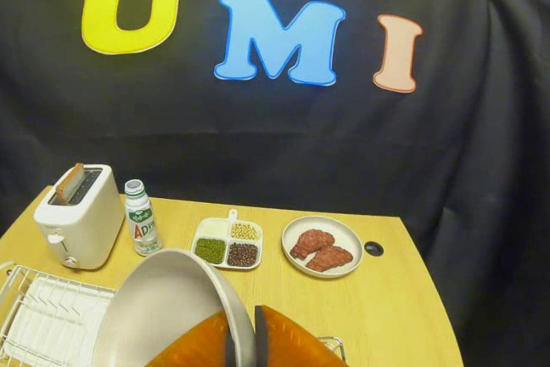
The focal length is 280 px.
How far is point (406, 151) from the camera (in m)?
0.84
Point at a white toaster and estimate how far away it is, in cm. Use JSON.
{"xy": [78, 217], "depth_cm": 44.0}
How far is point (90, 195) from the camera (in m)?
0.49
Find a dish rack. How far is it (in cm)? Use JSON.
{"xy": [36, 331], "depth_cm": 34.9}
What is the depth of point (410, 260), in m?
0.63
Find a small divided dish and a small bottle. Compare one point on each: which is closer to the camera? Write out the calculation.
Small divided dish: at (226, 231), depth ≈ 65.7 cm
Small bottle: at (138, 206), depth ≈ 49.1 cm
Comparison: 49.1 < 65.7
Closer: small bottle
